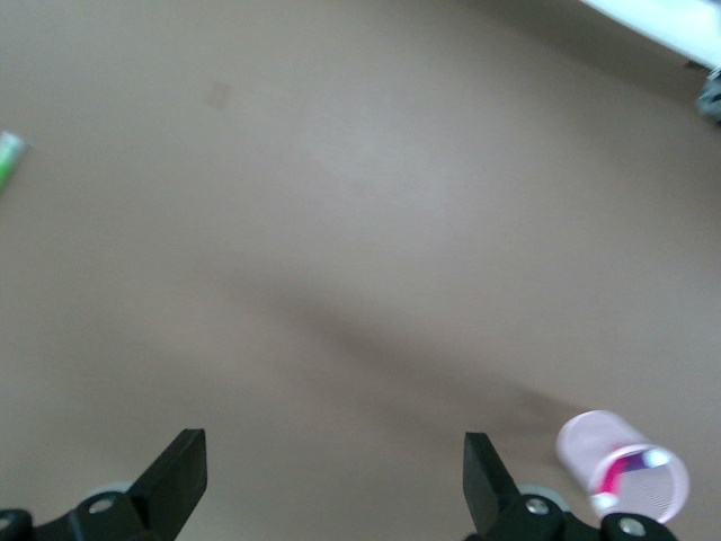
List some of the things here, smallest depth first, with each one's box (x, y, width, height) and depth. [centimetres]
1. white mesh pen cup: [557, 410, 132, 113]; 44.4 cm
2. green marker: [0, 132, 26, 58]; 51.8 cm

